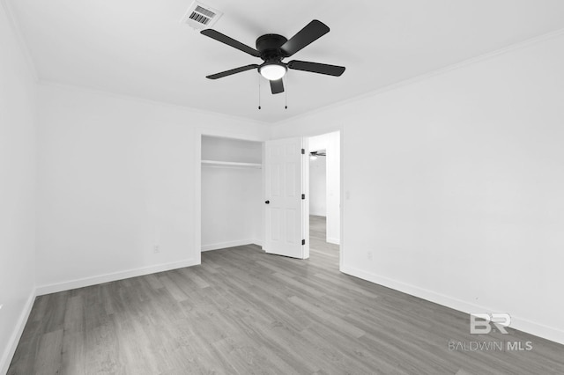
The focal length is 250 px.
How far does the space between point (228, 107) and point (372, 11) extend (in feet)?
9.32

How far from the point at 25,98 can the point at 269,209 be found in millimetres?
3700

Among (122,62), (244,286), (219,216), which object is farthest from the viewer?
(219,216)

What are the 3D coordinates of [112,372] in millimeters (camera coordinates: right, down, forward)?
(-1227, 1342, 1836)

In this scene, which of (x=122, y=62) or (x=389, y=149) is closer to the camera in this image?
(x=122, y=62)

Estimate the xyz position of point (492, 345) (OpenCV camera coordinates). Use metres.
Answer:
(1.79, 1.35, 2.16)

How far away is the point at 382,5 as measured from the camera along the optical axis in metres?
1.85

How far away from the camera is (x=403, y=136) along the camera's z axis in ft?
10.7

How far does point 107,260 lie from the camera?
11.7ft

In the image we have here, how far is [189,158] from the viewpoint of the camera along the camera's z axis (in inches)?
168

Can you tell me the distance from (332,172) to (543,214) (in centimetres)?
407

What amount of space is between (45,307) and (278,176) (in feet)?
12.1

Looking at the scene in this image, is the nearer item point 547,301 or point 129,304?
point 547,301

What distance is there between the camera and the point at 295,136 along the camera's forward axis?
15.7 feet

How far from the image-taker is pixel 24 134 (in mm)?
2486

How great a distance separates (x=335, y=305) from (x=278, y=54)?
2652 mm

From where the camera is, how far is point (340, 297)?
3061 mm

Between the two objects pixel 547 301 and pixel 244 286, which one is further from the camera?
pixel 244 286

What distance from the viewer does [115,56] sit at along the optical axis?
8.46 ft

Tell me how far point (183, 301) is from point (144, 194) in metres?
1.79

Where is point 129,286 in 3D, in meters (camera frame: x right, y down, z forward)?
(-2.05, 1.33, 3.41)

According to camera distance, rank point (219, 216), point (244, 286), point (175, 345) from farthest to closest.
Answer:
point (219, 216), point (244, 286), point (175, 345)

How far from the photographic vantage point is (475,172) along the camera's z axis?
2.69 metres
